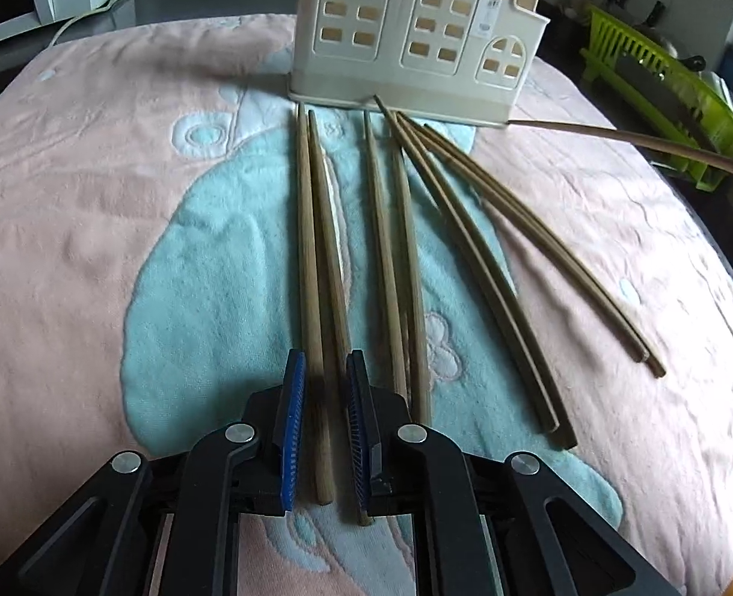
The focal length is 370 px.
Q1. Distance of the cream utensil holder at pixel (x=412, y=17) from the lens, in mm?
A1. About 191 mm from the camera.

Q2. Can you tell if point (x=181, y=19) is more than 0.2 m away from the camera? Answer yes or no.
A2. yes

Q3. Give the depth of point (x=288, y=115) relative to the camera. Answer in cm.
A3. The depth is 22.7 cm.

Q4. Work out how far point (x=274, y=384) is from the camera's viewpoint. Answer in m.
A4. Estimated at 0.131 m.

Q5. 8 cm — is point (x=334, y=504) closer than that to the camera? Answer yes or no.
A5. no

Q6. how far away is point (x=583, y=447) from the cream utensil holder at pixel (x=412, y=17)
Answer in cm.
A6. It comes to 26.6 cm.

